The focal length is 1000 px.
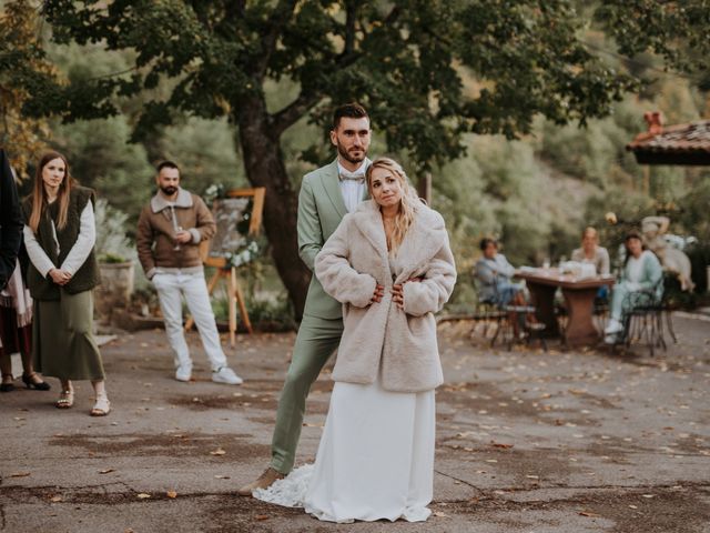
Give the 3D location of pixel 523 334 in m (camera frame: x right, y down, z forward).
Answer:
(2.73, 1.11, 16.31)

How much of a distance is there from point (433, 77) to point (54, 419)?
891 cm

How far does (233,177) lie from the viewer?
30.1m

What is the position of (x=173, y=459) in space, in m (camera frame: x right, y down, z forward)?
(-1.19, 1.26, 6.58)

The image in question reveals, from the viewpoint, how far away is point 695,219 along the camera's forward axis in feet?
81.3

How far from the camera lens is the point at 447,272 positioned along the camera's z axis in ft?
17.2

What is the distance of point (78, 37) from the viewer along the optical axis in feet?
43.3

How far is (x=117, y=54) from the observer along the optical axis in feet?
89.3

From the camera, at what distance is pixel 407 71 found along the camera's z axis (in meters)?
14.9

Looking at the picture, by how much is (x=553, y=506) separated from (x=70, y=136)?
2378cm

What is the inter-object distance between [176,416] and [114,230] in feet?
36.5

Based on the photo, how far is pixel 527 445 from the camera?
7973 millimetres

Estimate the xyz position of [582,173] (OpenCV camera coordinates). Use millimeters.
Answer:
(9437, -3835, 41531)

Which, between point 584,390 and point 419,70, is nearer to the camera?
point 584,390

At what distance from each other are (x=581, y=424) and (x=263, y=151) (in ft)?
25.7

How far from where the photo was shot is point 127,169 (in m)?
28.3

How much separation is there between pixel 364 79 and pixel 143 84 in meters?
3.77

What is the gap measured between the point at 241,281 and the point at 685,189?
24.5 m

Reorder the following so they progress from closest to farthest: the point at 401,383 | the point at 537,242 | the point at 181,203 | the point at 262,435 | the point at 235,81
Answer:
the point at 401,383
the point at 262,435
the point at 181,203
the point at 235,81
the point at 537,242

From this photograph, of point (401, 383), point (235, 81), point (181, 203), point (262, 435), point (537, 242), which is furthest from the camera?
point (537, 242)

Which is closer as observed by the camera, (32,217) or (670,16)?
(32,217)

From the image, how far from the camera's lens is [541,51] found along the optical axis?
1405 cm

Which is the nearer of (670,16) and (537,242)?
(670,16)
